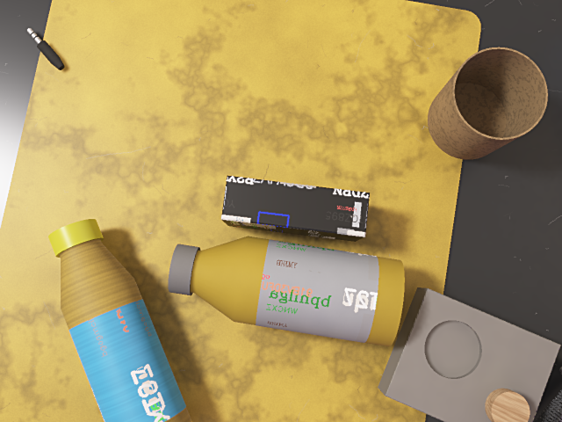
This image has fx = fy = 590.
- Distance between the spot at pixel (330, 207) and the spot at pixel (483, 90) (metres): 0.143
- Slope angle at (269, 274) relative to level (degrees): 11
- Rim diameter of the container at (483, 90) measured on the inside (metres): 0.052
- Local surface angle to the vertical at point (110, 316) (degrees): 70
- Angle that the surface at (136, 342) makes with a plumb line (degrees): 49
